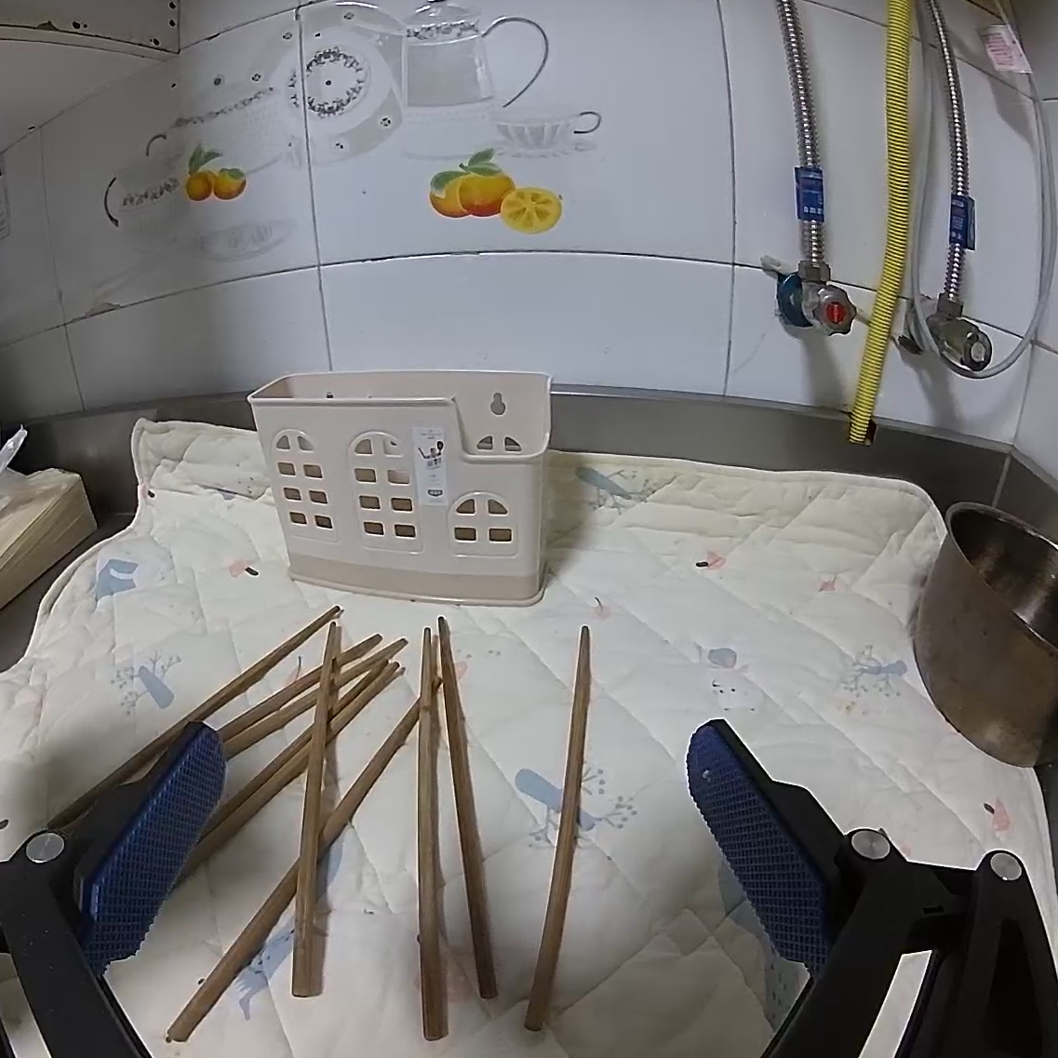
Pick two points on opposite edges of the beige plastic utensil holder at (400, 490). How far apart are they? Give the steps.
True size ≈ 15.4 cm
Edge pixels: (396, 595), (401, 372)
Apparent size = √((401 − 396)² + (595 − 372)²) = 223 px
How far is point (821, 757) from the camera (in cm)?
24.6
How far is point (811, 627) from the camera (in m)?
0.335
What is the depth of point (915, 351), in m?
0.328
